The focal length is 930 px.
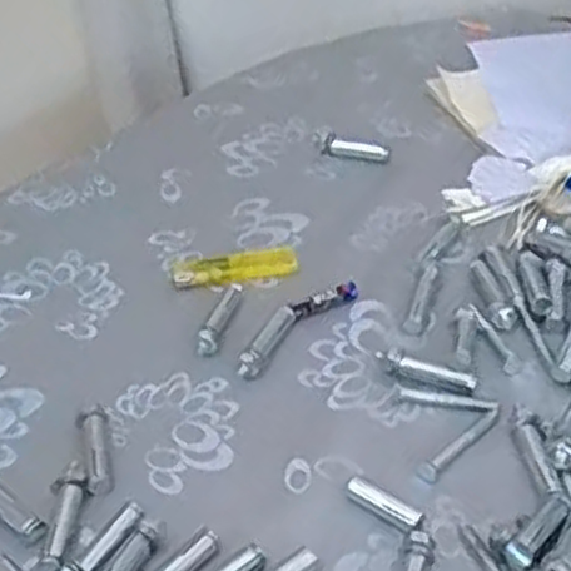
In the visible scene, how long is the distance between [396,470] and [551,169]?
257mm

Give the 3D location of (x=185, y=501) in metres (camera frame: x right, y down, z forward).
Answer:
(-0.048, 0.104, 0.443)

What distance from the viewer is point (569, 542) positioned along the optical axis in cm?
39.8

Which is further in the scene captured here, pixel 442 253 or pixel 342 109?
pixel 342 109

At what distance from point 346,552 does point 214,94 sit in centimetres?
42.2

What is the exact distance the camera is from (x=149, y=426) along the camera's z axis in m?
0.48

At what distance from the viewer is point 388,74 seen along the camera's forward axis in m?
0.74

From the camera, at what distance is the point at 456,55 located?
0.76 metres

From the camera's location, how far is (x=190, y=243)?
0.60 metres

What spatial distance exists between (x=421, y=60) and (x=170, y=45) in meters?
0.66

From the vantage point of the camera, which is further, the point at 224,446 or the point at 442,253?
the point at 442,253

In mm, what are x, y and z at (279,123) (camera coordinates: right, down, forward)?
(-4, -120, 703)

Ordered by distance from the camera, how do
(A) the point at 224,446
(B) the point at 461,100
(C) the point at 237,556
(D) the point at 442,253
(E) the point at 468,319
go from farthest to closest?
(B) the point at 461,100 → (D) the point at 442,253 → (E) the point at 468,319 → (A) the point at 224,446 → (C) the point at 237,556

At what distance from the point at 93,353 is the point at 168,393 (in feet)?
0.19

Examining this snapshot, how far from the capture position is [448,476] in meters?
0.45

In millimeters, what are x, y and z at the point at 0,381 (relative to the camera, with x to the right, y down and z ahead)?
(-158, 53, 512)

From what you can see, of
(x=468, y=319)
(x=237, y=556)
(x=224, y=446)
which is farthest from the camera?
(x=468, y=319)

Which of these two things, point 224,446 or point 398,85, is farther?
point 398,85

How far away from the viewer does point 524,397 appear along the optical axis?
487 millimetres

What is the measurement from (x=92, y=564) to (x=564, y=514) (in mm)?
212

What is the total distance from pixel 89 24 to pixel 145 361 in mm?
900

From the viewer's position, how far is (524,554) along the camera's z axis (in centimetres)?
39.0

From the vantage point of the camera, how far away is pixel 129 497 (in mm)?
442
